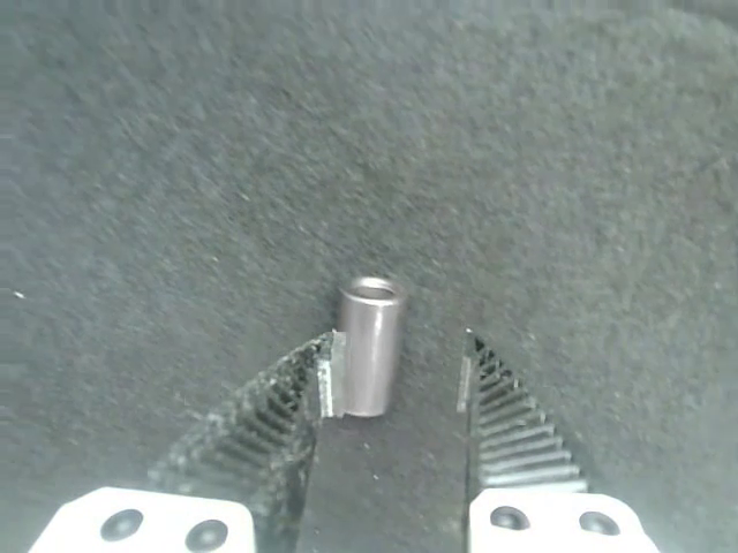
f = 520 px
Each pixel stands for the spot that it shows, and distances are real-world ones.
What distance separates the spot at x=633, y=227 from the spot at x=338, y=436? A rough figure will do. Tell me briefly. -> Around 12 cm.
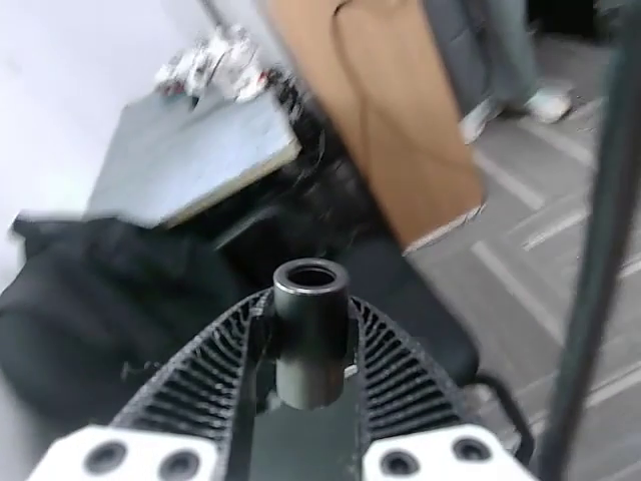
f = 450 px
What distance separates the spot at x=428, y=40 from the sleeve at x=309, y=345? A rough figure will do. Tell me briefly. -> Around 100 cm.
